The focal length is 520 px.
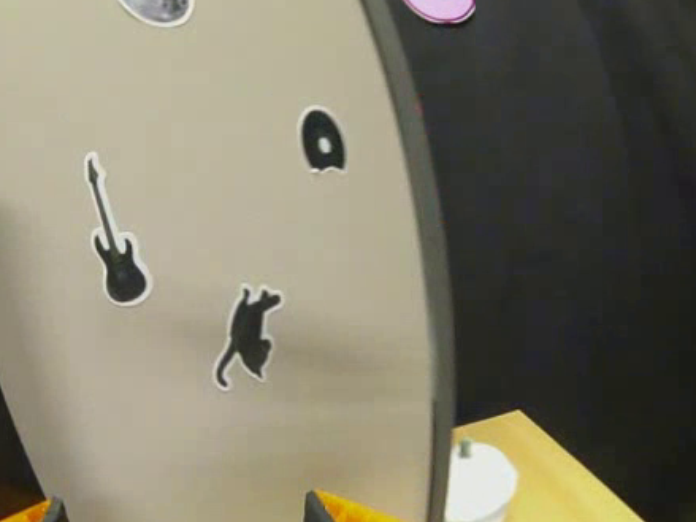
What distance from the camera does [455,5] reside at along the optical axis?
99.3 cm

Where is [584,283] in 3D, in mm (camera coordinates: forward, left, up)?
(1080, -550, -50)

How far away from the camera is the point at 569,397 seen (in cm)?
110.9

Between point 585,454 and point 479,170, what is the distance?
2.702 ft

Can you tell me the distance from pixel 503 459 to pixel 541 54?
3.065ft

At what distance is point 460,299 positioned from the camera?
106.5cm

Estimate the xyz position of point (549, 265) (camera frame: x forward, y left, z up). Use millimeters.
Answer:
(1073, -453, -9)

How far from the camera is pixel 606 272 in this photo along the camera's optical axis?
1076 mm

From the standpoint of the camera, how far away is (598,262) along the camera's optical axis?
3.528 ft

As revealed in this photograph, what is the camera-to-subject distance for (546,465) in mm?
780

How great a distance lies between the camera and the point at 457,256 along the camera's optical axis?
3.451 ft

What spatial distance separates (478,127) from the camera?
1026mm

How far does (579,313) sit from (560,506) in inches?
21.19

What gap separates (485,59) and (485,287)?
0.544 meters

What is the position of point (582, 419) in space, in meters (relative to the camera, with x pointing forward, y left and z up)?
(1.118, -0.612, -0.414)

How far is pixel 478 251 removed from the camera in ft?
3.463
